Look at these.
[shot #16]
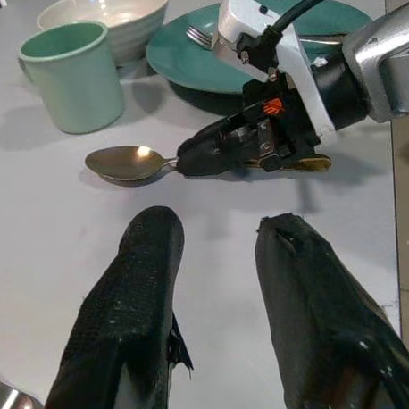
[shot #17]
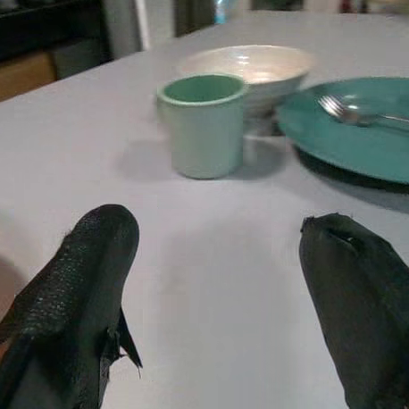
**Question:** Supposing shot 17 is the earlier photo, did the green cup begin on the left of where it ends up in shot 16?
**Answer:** no

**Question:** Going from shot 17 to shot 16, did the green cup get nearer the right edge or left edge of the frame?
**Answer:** left edge

